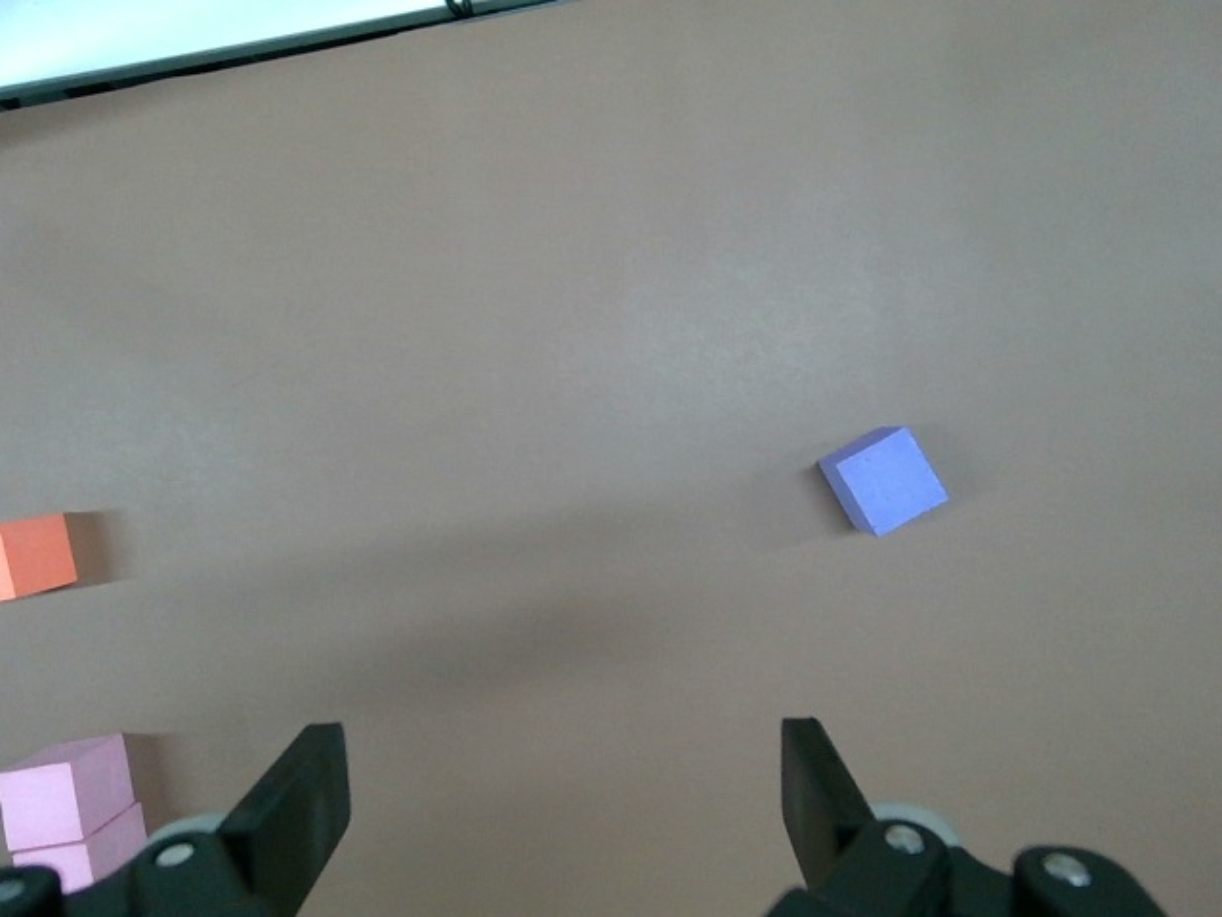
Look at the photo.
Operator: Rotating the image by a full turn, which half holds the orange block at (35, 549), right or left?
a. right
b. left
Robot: b. left
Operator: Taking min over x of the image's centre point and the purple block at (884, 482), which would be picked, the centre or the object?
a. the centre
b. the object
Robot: a. the centre
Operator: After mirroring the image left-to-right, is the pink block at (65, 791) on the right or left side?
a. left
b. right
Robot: b. right
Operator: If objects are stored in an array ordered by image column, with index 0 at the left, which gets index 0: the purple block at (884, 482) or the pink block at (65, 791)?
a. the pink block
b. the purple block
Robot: a. the pink block
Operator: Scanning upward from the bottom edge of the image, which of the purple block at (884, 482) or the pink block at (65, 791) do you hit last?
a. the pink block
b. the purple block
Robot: b. the purple block
